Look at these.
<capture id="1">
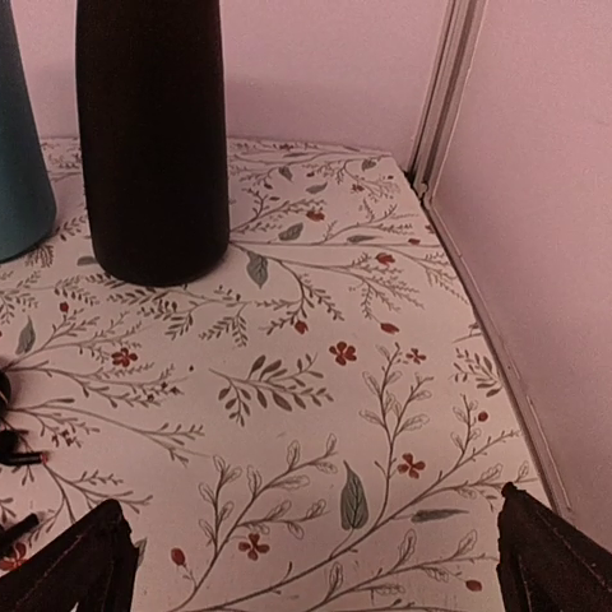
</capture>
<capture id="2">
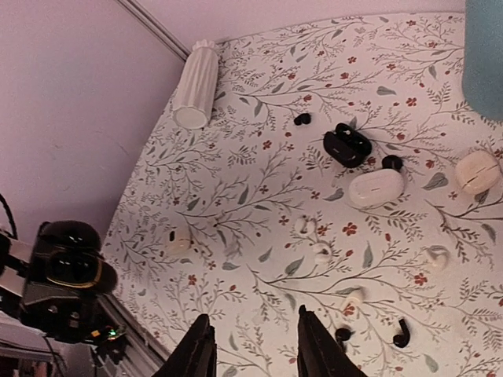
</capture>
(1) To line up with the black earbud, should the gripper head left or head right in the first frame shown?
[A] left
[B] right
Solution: [A] left
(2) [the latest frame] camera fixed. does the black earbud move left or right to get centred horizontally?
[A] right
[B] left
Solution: [B] left
